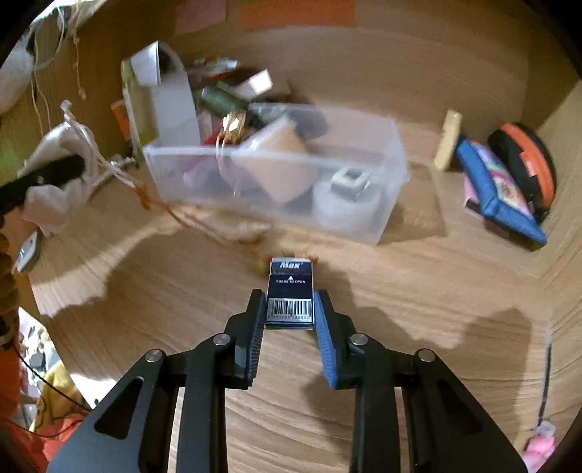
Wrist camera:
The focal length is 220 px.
The picture puts the green bottle seen at column 218, row 100 at a depth of 0.216 m.
The scene depth at the small blue staple box seen at column 290, row 291 is 0.125 m.
The distance of the small blue staple box seen at column 290, row 291 from the cream tube seen at column 447, row 146 is about 0.325 m.
The segment joining the green bottle seen at column 218, row 100 and the surface at column 127, row 262 has a length of 0.206 m.
The distance between the lens and the container seen at column 386, row 204 is 0.157 m.
The nearer to the camera, of the surface at column 388, row 86 and the surface at column 355, row 226, is the surface at column 355, row 226.
